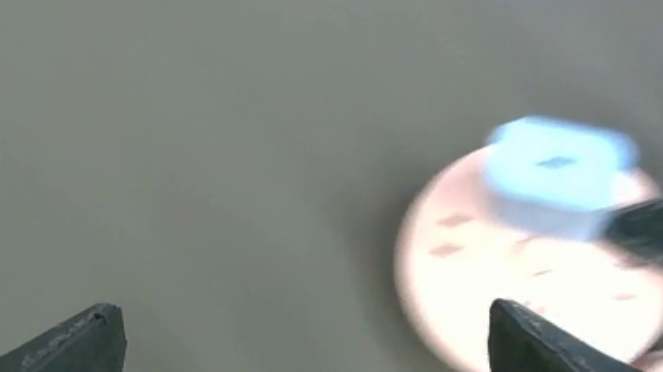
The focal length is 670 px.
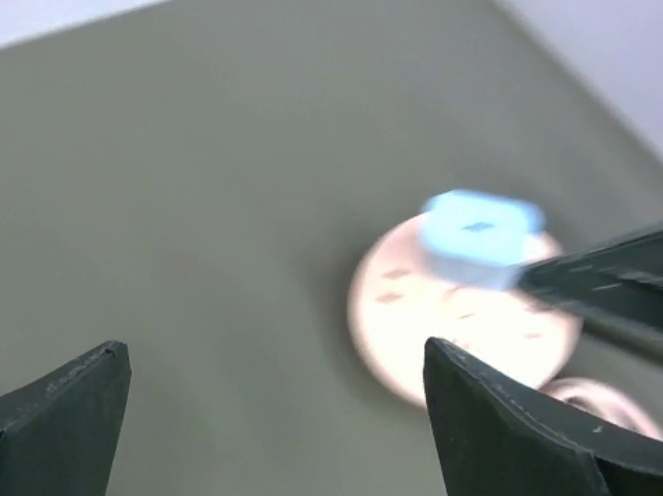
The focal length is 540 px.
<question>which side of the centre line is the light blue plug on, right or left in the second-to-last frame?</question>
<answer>right</answer>
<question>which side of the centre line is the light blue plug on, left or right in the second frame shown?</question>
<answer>right</answer>
